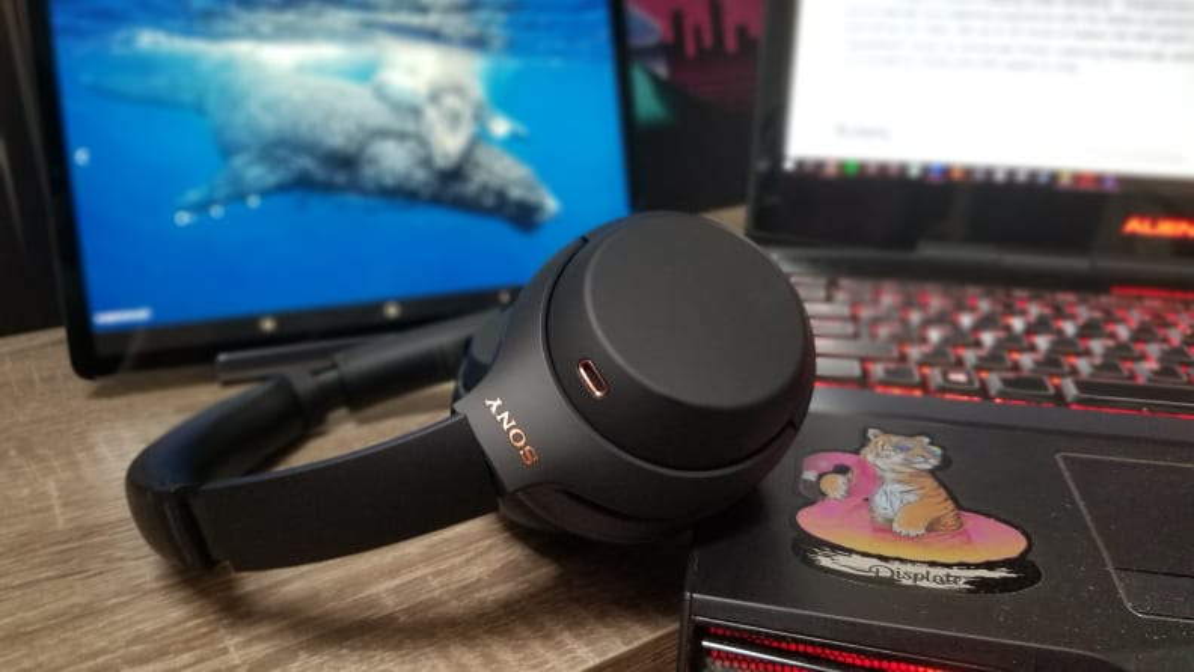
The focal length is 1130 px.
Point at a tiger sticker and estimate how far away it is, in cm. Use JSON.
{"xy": [902, 522], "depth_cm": 32.1}
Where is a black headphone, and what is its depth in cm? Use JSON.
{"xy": [529, 412], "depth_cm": 29.0}
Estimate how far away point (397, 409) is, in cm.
43.8
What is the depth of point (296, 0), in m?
0.474
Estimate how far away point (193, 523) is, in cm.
30.0
